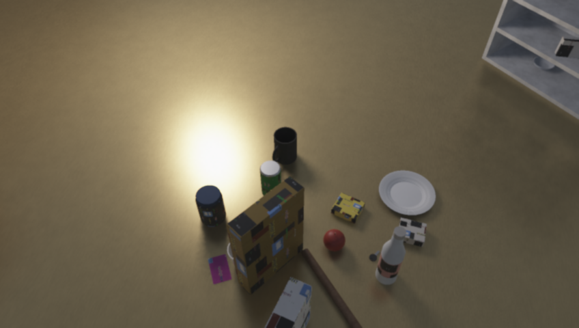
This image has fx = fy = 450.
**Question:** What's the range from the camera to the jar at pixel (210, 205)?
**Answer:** Its depth is about 1.32 m.

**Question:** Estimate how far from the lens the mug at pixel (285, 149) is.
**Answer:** Depth: 1.51 m.

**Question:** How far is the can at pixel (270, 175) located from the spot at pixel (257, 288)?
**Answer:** It's about 0.33 m.

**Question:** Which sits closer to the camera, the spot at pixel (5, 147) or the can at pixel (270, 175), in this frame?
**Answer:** It's the can at pixel (270, 175).

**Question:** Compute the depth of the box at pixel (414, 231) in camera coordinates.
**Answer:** 1.35 m.

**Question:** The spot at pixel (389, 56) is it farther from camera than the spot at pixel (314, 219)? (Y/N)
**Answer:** Y

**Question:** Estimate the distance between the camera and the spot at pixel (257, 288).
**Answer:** Somewhere near 1.26 m.

